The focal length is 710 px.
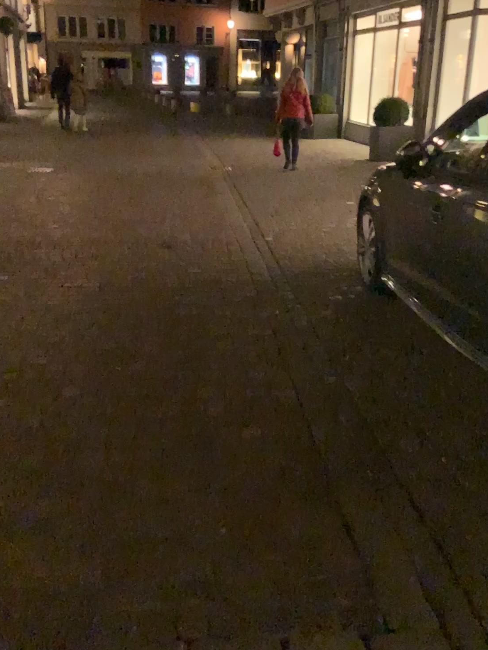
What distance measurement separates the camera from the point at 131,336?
156 inches

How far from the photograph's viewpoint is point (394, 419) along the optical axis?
302 cm

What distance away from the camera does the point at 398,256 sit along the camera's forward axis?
161 inches

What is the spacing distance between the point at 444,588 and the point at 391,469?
661 mm

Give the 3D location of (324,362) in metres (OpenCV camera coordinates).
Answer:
(0.42, 0.19, 3.65)

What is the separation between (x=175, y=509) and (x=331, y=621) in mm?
687

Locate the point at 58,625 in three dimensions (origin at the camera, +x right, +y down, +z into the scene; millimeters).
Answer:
(-476, 771, 1830)

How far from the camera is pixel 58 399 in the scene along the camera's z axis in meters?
3.15

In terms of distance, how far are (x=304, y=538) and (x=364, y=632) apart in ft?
1.38

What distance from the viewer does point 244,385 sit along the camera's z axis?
3360 mm

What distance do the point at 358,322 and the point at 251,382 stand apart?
111 cm

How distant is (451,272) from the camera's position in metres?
3.23

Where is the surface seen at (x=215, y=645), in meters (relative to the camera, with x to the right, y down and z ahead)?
(-0.07, 0.80, 1.78)

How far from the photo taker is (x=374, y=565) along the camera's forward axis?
83.0 inches

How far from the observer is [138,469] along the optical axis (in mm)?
2601

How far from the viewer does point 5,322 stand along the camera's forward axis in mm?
4149

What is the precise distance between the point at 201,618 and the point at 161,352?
6.54 feet
